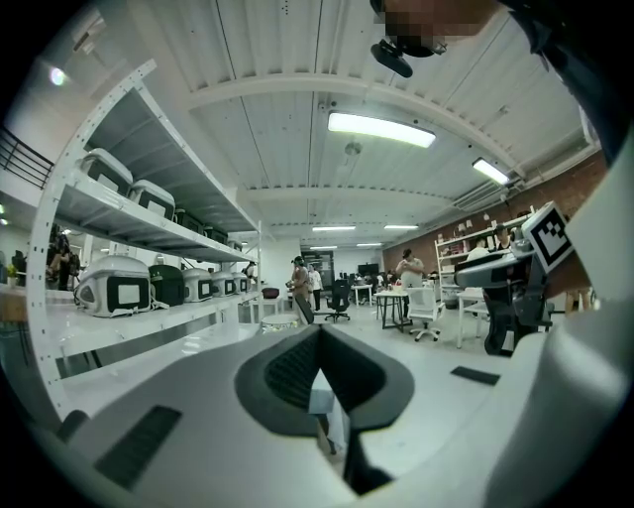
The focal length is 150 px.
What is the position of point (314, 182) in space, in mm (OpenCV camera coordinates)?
(-44, -1281, 2571)

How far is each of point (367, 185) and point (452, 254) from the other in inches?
127.07

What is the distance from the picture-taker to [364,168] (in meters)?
2.210

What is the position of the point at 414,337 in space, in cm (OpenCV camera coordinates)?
(164.1, 144.0, 204.1)

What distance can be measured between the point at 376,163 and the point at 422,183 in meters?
1.273

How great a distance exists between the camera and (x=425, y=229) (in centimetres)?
465.5

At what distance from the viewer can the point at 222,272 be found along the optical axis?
1289mm

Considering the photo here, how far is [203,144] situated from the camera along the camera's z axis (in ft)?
4.026

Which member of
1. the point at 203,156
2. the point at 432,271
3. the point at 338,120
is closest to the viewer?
the point at 338,120

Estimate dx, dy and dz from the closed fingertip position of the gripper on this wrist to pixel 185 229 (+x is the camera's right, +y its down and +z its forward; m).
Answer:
(-0.666, -0.167, 0.493)

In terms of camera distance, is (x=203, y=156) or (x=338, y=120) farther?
(x=203, y=156)

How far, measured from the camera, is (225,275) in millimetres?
1290

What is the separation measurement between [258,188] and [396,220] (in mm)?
4343

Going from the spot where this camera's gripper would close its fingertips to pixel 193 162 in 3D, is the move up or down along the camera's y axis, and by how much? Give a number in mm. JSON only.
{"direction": "up", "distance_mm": 554}

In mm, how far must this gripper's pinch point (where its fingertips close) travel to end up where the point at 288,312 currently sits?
4921

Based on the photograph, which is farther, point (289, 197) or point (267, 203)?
point (267, 203)

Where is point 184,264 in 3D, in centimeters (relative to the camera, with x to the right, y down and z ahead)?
(-330.5, 30.5, 300.7)

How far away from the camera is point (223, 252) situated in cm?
105.2

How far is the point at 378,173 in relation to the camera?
2.318 meters

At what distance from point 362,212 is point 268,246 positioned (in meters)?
3.543

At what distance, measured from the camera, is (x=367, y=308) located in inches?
182.95

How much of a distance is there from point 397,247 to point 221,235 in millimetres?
6008

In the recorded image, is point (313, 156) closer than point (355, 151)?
No

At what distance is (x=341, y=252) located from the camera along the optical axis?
18.865 feet

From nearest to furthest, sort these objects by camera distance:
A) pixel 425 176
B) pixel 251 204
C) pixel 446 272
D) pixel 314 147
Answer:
pixel 314 147
pixel 425 176
pixel 251 204
pixel 446 272

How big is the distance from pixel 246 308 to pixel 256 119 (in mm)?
4879

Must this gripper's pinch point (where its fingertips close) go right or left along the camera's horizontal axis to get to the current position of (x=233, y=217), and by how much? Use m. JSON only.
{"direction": "left", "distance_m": 0.901}
